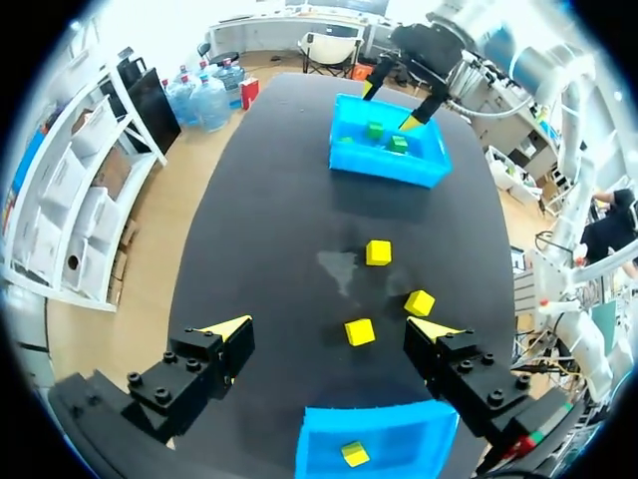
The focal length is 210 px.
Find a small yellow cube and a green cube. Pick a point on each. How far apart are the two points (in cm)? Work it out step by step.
Small yellow cube: pixel (377, 249), depth ≈ 29.9 cm
Green cube: pixel (397, 145), depth ≈ 37.5 cm
Gap in the image plane ≈ 21.8 cm
Depth gap = 37.5 - 29.9 = 7.6 cm
Straight-line distance = √(gap in the image plane² + depth gap²) = √(21.8² + 7.6²) = 23.1 cm
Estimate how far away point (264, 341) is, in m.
0.264
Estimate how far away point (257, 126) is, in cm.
39.9
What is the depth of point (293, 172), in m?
0.364
